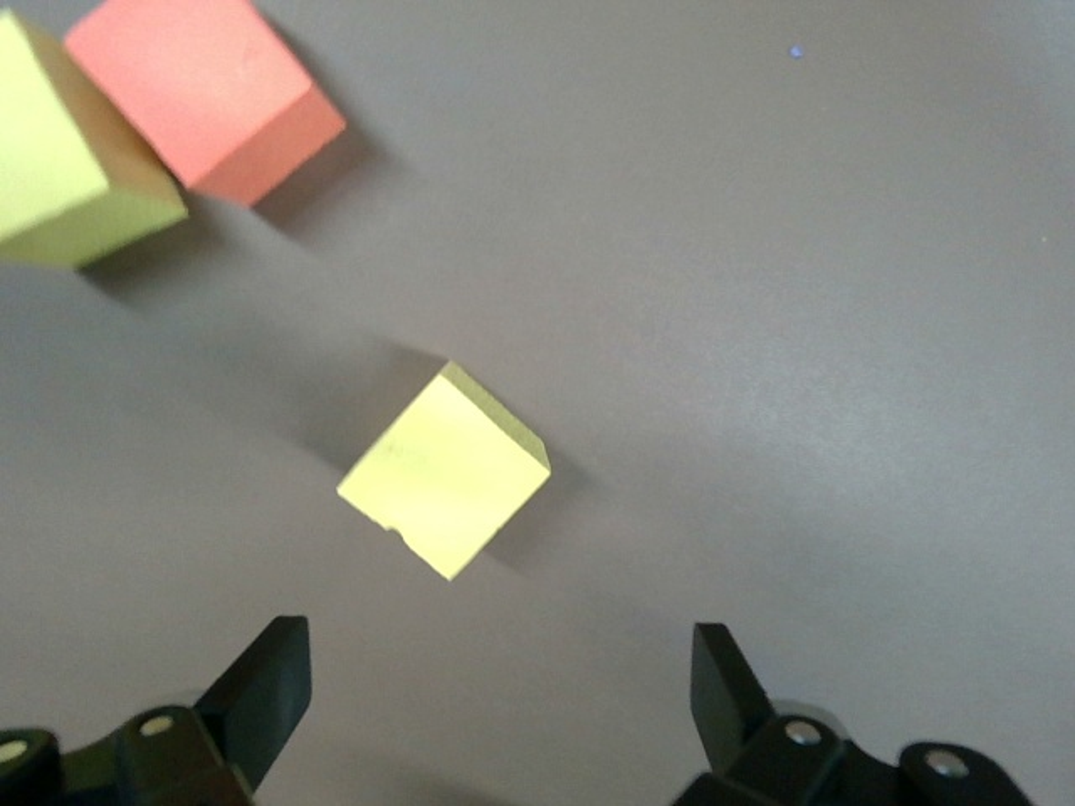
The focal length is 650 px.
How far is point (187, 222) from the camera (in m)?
0.291
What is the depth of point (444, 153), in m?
0.293
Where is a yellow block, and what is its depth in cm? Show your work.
Location: (454, 469)
Endpoints: (393, 425), (503, 524)
Apparent size = √((503 − 393)² + (524 − 425)²) = 148 px
True size ≈ 5.9 cm
Distance from the camera = focal length × true size / apparent size = 650 × 5.9 / 148 = 25.9 cm
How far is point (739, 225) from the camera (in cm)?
30.7
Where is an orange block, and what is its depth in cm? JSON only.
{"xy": [195, 71], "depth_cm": 22.7}
